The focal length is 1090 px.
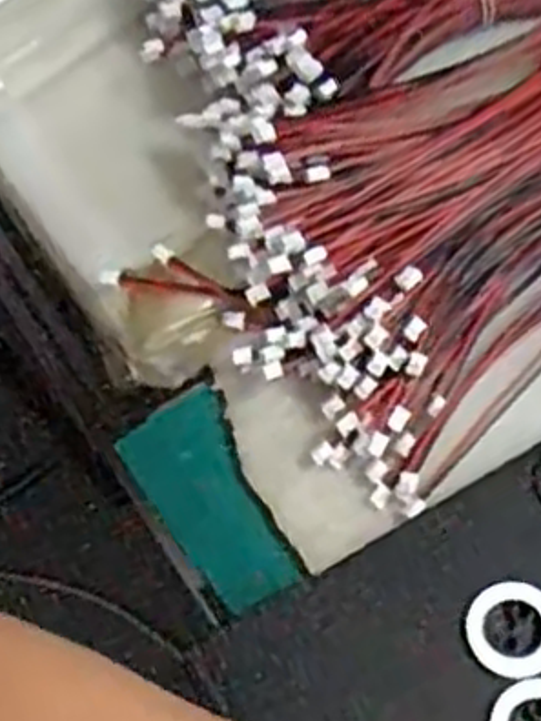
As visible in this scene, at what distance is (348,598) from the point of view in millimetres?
332

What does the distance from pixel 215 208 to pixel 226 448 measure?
91 mm

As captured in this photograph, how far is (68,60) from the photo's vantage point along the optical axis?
43.7cm

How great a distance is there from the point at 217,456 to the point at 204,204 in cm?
9.6

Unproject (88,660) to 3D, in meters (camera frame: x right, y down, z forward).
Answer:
(-0.045, 0.074, 0.267)

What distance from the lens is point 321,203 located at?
36.7cm

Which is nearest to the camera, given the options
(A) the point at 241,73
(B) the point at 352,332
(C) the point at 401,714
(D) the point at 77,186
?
(C) the point at 401,714

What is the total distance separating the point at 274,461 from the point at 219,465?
0.019 m

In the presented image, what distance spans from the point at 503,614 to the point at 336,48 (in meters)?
0.209

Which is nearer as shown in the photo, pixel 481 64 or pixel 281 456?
pixel 281 456

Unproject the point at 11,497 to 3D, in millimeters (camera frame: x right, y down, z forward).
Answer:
(-91, 49, 389)

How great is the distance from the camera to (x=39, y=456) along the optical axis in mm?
393

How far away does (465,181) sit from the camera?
0.366 metres

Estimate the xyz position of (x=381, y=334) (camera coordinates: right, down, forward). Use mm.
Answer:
(36, -8, 346)

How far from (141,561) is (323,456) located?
7.1cm

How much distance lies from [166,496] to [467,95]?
0.576 ft

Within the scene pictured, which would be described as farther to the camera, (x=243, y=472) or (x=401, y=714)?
(x=243, y=472)

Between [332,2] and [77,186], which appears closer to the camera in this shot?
[332,2]

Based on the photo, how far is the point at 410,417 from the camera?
347 millimetres

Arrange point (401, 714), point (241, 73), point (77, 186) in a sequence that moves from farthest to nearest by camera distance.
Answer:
point (77, 186) > point (241, 73) > point (401, 714)

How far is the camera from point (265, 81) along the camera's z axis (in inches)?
15.49

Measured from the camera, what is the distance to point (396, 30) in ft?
1.344

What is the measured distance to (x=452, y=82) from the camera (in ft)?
1.298
